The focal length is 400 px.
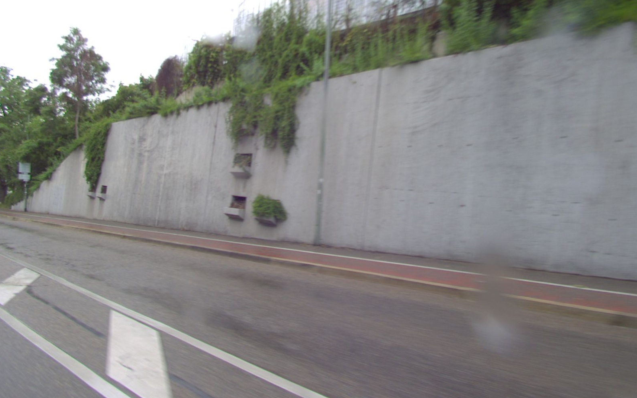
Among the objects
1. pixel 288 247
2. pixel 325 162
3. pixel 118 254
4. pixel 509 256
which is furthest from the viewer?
pixel 118 254

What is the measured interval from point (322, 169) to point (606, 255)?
6441 mm

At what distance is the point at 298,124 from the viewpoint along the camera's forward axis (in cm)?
1202

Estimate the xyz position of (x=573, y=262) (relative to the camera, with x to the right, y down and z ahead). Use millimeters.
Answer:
(4352, 1045, 7271)

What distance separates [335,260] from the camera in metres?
10.4

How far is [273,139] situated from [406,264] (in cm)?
545

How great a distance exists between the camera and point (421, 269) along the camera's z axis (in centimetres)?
895

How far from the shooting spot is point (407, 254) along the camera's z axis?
9260 millimetres

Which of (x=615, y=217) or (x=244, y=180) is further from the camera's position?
(x=244, y=180)

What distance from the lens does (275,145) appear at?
1243cm

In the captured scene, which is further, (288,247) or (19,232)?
(19,232)

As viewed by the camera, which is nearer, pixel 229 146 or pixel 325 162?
pixel 325 162

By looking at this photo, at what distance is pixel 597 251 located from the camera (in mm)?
7076

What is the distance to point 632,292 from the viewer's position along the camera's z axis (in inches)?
265

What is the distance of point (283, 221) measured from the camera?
11873mm

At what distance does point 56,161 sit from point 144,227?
734 inches

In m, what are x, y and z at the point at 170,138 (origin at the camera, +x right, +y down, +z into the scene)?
(-6.51, -2.57, 17.16)

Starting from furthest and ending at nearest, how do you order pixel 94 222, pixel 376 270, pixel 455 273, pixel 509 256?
pixel 94 222 > pixel 376 270 > pixel 455 273 > pixel 509 256

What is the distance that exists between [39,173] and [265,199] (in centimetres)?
3168

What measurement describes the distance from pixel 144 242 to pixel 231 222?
532 cm

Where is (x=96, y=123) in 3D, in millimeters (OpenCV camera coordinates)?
(-17892, -5890, 30951)

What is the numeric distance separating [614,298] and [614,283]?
23cm

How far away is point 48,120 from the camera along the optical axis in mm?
23592
